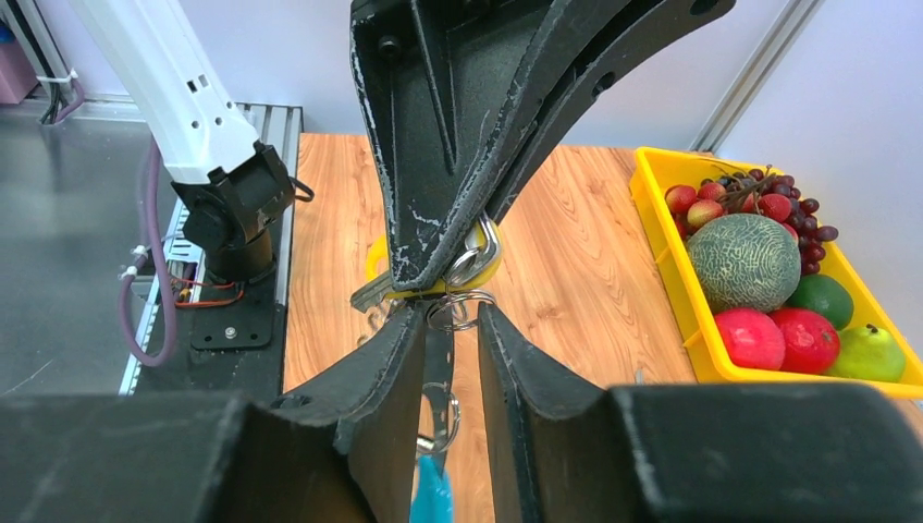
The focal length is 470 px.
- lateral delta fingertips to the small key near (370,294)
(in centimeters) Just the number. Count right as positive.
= -2.0
